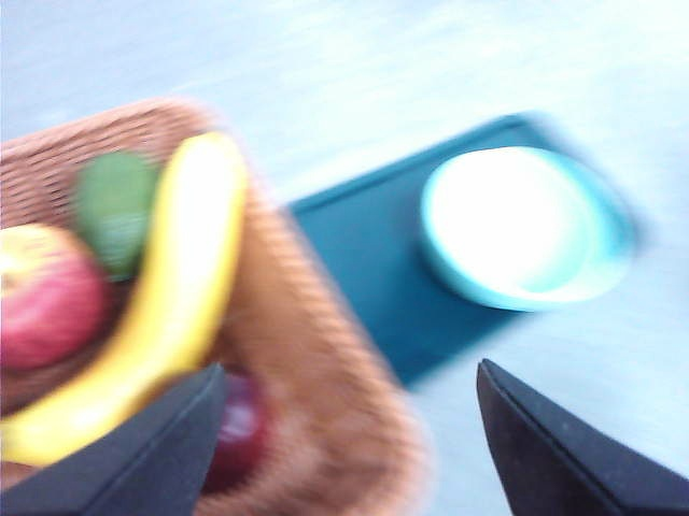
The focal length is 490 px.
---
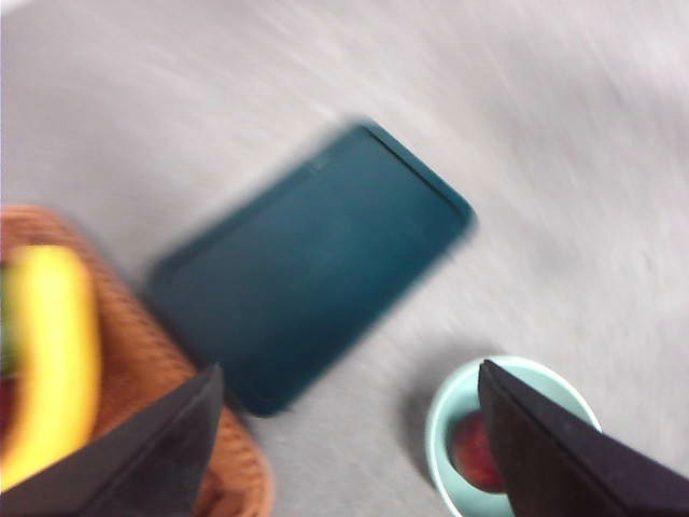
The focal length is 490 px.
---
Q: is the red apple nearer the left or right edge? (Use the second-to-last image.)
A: Left
